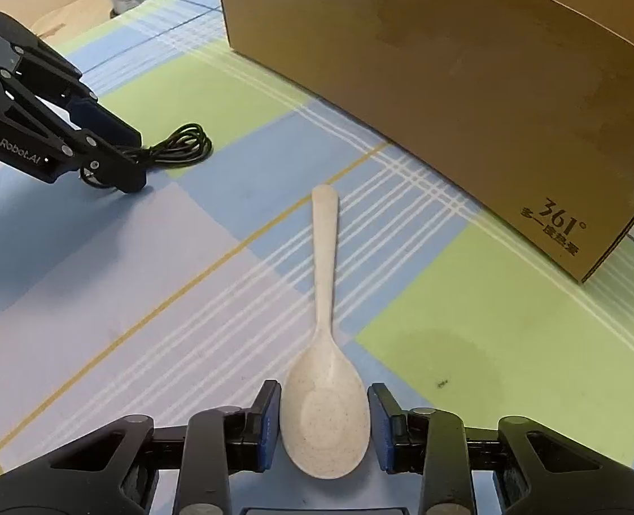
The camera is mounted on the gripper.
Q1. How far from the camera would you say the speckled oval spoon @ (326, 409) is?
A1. ~127 mm.

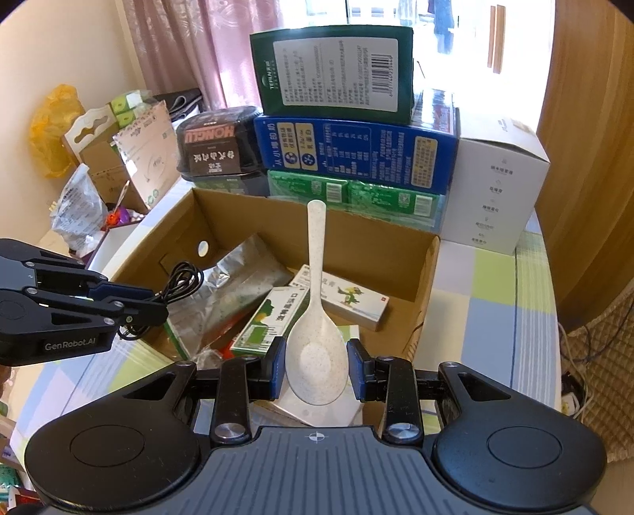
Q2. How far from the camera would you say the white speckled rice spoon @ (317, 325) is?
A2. ~141 mm.

